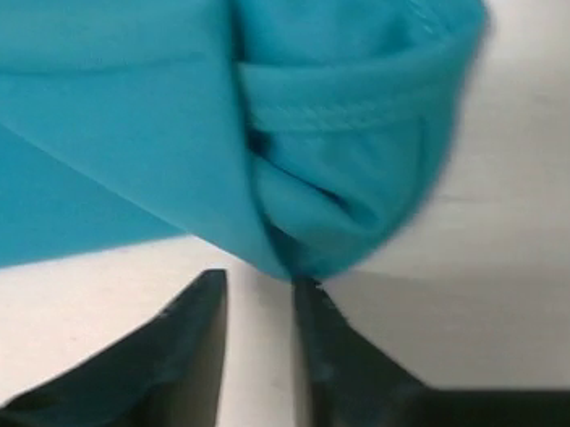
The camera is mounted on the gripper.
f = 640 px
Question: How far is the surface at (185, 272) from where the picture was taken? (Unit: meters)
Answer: 0.175

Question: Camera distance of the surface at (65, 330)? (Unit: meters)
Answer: 0.196

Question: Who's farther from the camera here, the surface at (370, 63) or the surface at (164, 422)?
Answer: surface at (370, 63)

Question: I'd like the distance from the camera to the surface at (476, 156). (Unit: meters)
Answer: 0.139

